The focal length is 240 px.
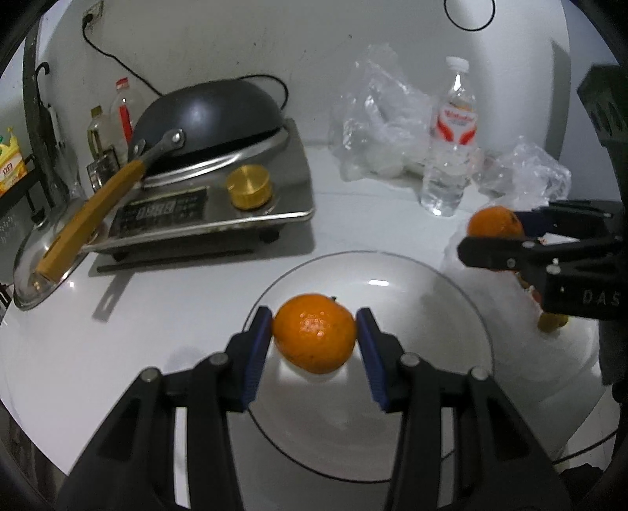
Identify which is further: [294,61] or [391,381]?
[294,61]

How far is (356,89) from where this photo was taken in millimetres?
324

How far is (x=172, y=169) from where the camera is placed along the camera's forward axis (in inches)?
9.54

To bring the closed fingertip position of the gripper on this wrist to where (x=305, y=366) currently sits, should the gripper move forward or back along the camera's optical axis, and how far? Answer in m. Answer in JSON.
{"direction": "back", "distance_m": 0.026}

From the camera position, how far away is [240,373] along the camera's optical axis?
7.2cm

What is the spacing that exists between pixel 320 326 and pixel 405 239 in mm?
204

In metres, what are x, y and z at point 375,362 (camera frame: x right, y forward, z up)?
(0.023, 0.080, -0.040)

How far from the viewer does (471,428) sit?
0.144 ft

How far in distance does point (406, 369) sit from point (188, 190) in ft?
0.804

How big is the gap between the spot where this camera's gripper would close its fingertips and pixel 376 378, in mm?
61

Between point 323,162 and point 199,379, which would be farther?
point 323,162

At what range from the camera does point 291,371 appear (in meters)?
0.150

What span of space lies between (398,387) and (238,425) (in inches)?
4.87

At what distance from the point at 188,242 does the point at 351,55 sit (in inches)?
21.57

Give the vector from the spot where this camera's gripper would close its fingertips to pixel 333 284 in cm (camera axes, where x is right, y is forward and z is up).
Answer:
(1.8, 6.8, 1.0)

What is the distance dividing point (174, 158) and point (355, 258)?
0.258m

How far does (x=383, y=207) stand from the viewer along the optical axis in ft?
1.071

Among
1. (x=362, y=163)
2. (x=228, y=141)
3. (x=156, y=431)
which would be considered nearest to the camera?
(x=156, y=431)

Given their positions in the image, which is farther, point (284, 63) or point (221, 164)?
point (284, 63)

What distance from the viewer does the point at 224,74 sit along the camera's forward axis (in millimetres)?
432

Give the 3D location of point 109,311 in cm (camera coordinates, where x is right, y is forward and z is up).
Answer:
(-23.0, 19.5, -6.6)

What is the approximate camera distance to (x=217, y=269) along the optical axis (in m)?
0.244

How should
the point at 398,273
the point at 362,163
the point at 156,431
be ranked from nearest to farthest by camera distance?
the point at 156,431, the point at 398,273, the point at 362,163

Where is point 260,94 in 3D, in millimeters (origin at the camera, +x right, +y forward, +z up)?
(-89, 342, 274)

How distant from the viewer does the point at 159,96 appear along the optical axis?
431mm

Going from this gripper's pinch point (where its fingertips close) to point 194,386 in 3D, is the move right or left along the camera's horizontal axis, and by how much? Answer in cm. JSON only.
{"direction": "left", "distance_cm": 3.6}

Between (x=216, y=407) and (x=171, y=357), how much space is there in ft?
0.496
